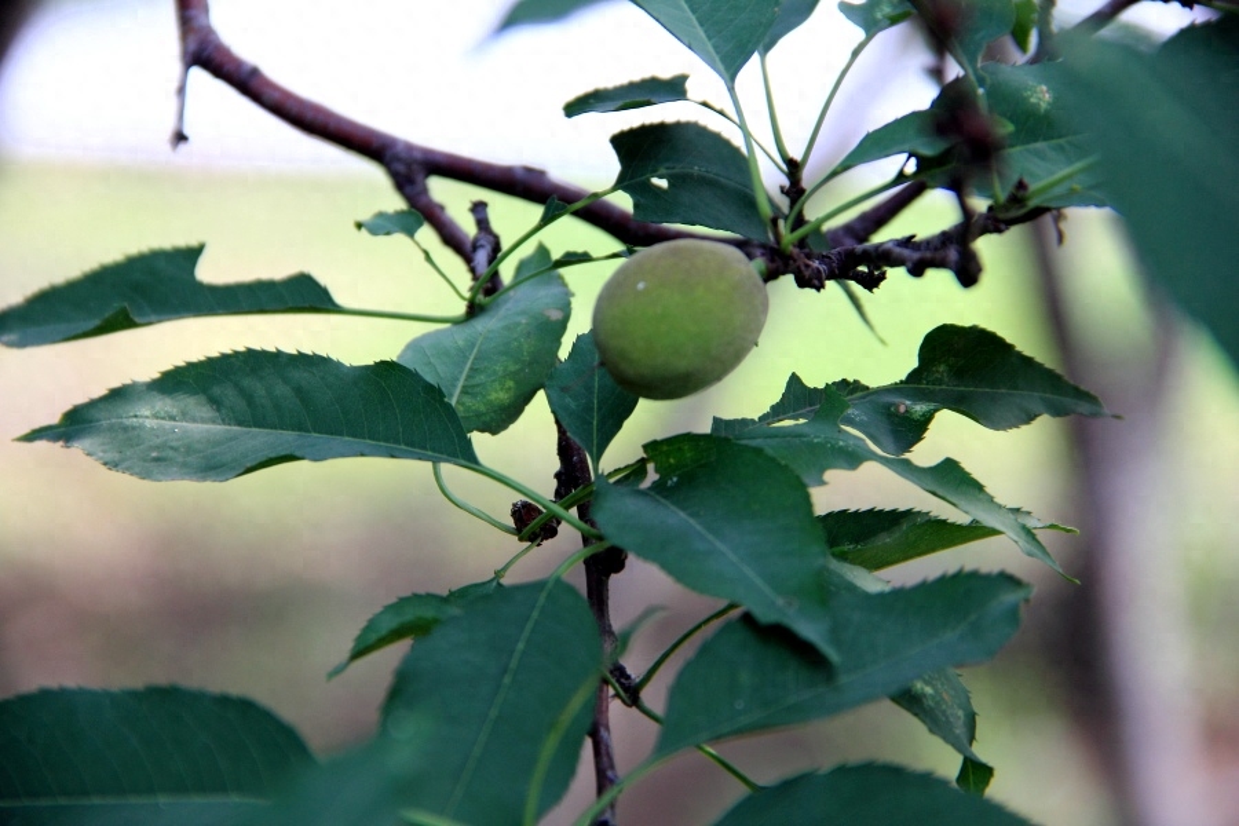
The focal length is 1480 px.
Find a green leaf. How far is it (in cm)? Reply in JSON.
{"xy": [260, 416], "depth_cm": 26.2}
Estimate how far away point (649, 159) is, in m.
0.29
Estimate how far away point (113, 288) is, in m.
0.29
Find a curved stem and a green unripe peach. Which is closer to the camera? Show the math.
Curved stem: at (549, 270), depth ≈ 30.3 cm
Green unripe peach: at (679, 317), depth ≈ 25.0 cm
Compare the depths: 25.0 < 30.3
Closer: green unripe peach
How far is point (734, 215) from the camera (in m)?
0.28
